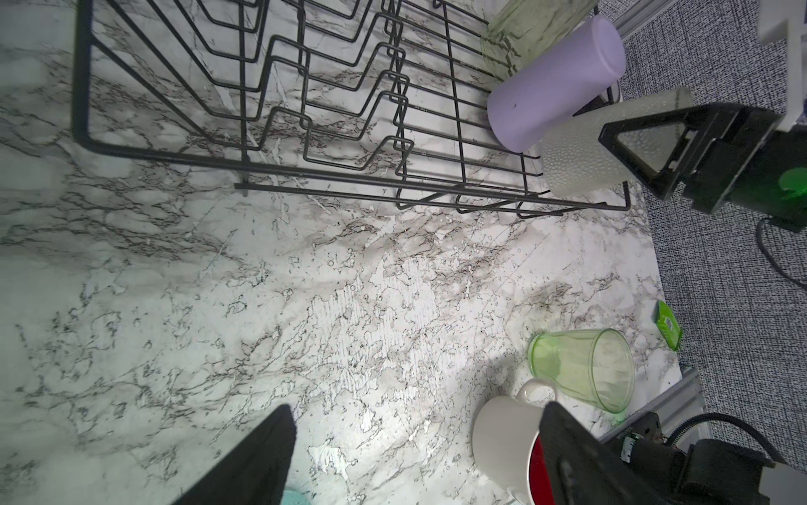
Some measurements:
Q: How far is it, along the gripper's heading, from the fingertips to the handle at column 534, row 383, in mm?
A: 169
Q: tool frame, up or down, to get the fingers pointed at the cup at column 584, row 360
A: down
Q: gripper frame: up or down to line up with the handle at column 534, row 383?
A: down
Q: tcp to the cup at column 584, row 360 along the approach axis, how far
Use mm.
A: 157
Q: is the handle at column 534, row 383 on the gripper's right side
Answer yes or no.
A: Yes.
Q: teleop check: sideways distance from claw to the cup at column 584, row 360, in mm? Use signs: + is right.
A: 181
